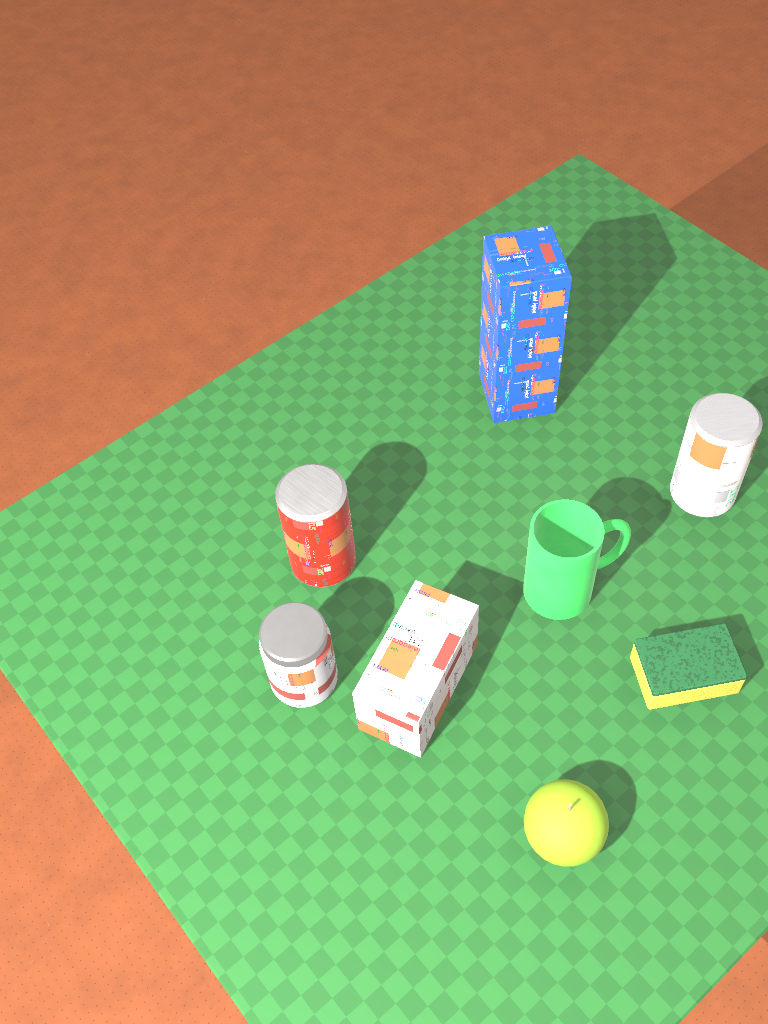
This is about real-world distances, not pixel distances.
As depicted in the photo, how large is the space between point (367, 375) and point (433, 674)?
42.8 centimetres

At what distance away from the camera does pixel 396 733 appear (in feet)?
3.063

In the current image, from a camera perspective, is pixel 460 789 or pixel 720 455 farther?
pixel 720 455

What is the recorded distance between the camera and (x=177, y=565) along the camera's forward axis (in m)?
1.083

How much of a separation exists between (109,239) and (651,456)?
2.062 meters

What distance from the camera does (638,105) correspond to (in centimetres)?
302.4

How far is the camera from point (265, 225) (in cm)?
280.9

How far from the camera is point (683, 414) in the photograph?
1162mm

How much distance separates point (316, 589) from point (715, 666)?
382mm

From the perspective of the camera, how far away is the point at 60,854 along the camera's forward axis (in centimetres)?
187.6

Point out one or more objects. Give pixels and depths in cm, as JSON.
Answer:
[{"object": "can", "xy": [715, 454], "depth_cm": 99.9}, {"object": "box", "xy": [522, 322], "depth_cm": 104.8}]

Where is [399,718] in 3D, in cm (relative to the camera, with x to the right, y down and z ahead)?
(1.3, 17.4, 90.3)

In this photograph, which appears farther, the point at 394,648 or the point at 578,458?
the point at 578,458

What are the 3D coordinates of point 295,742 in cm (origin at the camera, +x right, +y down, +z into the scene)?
(-8.0, 20.9, 96.7)

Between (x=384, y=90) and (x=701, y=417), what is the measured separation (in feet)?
7.974

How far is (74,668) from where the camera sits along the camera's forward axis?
102.1 cm

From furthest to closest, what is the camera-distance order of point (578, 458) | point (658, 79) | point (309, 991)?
1. point (658, 79)
2. point (578, 458)
3. point (309, 991)

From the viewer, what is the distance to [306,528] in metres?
0.970
